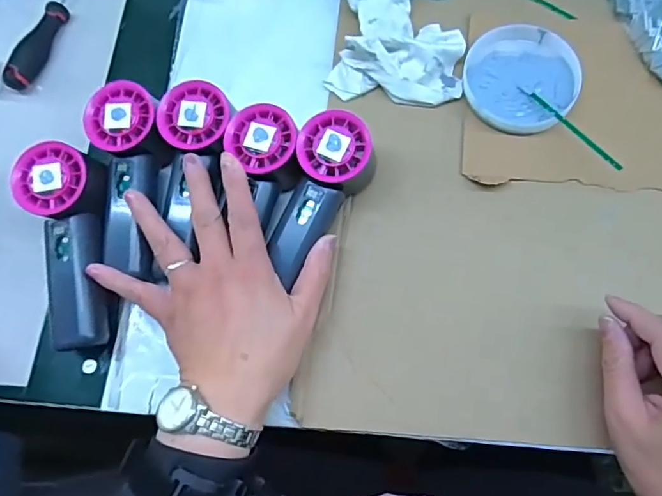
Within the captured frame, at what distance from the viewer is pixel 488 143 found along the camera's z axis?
0.423 metres

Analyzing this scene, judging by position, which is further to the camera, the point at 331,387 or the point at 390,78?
the point at 390,78

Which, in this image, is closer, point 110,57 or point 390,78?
point 390,78

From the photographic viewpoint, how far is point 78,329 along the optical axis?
40.3 cm

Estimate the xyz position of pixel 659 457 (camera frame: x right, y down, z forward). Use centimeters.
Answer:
(20.6, 13.2, 29.3)

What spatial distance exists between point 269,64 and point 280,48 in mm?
20

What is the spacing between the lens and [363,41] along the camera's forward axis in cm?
43.2

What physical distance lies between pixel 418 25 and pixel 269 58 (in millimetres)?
143

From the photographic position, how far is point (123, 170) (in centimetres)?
43.0

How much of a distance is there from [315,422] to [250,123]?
0.768 feet

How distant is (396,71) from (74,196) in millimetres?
276

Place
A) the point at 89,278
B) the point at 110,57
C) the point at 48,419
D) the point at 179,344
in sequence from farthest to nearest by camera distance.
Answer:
the point at 48,419, the point at 110,57, the point at 89,278, the point at 179,344

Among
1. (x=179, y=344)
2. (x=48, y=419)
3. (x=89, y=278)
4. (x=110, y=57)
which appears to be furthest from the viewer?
(x=48, y=419)

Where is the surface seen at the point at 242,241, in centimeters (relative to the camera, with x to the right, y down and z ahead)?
(-6.2, -0.5, 38.1)

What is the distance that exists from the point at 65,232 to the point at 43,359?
0.336 feet

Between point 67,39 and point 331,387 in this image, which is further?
point 67,39

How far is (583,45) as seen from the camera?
17.61 inches

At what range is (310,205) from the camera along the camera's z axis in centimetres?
39.9

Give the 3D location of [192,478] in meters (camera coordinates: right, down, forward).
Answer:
(-0.081, 0.138, 0.319)

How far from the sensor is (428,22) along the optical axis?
46.6 cm

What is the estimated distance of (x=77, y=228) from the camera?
1.378 ft

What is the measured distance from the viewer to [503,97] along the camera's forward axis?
0.433 meters

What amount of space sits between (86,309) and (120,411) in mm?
81
